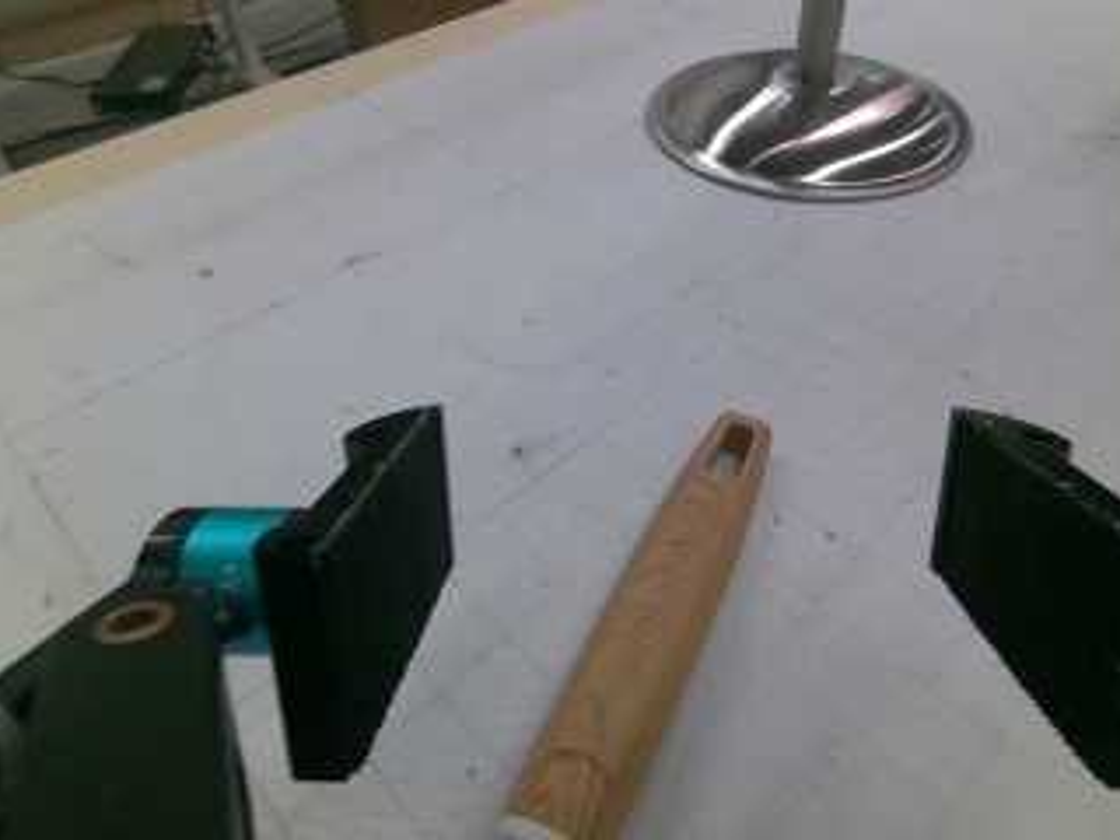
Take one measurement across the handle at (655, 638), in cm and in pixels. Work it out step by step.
True size ≈ 2.3 cm
Endpoints: (602, 615), (698, 657)
Size in the image = √((698 - 602)² + (657 - 615)²) = 105 px
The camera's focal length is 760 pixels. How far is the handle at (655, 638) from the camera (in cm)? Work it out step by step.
Distance = focal length × true size / size in the image = 760 × 2.3 / 105 = 16.6 cm
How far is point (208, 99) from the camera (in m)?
1.713
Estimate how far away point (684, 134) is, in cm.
33.9
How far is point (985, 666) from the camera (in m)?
0.175
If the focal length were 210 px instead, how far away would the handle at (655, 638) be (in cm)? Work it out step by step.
Distance = focal length × true size / size in the image = 210 × 2.3 / 105 = 4.6 cm
